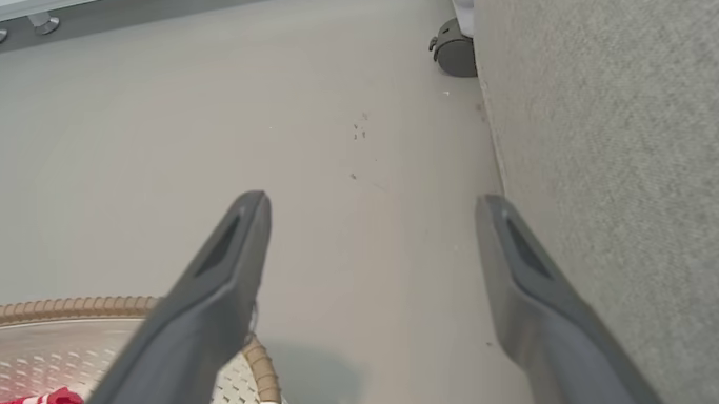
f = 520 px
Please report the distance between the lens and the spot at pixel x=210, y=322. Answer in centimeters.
8.0 centimeters
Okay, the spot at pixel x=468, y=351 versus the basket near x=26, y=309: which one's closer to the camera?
the basket near x=26, y=309
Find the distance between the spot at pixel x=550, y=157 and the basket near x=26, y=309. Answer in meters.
0.299 meters
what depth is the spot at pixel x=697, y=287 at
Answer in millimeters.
118 millimeters
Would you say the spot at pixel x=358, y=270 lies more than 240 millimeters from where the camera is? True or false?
true
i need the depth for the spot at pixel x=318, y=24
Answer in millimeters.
626 millimeters
